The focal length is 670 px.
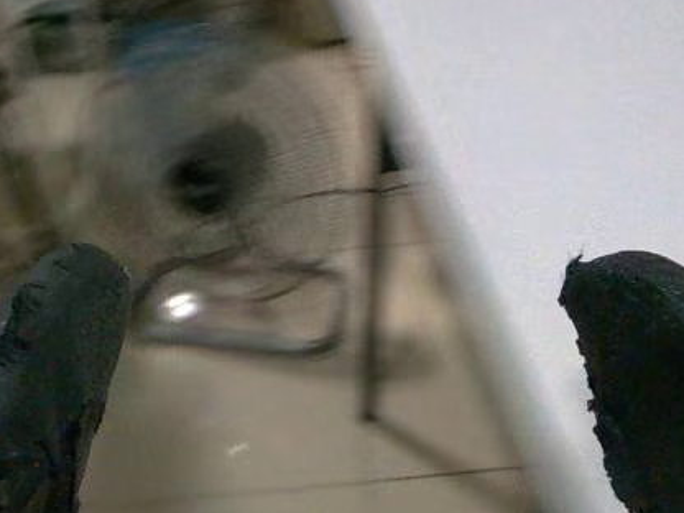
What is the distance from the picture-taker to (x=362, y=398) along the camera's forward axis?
3.110 ft

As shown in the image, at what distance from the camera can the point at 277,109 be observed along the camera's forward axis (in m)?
0.921

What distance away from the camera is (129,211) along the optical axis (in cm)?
103.3

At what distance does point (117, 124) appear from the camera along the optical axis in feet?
3.211

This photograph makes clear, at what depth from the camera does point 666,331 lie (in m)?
0.079

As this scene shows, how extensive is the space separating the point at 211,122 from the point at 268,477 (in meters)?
0.496

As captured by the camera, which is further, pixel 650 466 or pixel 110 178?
pixel 110 178

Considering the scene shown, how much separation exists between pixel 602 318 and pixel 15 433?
0.073 meters

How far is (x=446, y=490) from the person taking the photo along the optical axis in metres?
0.866

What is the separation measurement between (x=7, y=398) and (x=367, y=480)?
0.861 meters

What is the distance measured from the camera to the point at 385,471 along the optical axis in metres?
0.886

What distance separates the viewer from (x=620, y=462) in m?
0.090

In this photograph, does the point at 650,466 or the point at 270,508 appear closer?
the point at 650,466

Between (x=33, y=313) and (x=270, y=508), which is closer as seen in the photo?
(x=33, y=313)

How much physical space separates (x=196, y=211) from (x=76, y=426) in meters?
0.914

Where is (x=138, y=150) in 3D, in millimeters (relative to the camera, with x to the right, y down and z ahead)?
(-305, -159, 980)

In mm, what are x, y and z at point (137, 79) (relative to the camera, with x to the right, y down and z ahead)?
(-296, -255, 939)
